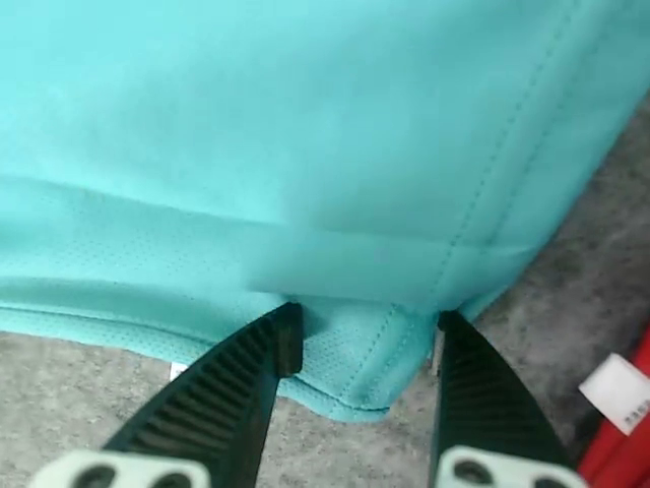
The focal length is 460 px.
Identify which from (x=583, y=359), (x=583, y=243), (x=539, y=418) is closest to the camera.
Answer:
(x=539, y=418)

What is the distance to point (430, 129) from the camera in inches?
3.64

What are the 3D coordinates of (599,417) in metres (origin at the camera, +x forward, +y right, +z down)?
(0.134, 0.078, 0.051)

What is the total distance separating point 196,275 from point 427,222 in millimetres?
59

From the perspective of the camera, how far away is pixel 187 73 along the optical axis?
94 mm

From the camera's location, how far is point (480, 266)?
0.348ft

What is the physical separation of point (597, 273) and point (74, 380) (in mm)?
156

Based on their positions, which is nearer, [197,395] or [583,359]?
[197,395]

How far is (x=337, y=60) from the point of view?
88mm

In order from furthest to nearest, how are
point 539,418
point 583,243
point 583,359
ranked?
point 583,359, point 583,243, point 539,418

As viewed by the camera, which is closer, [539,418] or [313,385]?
[539,418]

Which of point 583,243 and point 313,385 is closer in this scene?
point 583,243

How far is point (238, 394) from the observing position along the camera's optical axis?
9.2 cm

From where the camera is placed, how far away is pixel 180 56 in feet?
0.304

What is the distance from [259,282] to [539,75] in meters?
0.077

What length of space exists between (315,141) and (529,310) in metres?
0.072

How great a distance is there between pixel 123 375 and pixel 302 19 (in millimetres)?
119

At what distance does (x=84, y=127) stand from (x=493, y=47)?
86 mm

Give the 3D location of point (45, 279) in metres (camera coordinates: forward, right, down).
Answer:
(0.121, -0.076, 0.009)

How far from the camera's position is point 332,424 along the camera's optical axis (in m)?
0.152

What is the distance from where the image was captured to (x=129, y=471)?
7.1 centimetres

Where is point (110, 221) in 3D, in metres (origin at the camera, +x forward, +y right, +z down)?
(0.113, -0.055, -0.006)

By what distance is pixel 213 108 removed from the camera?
0.097m
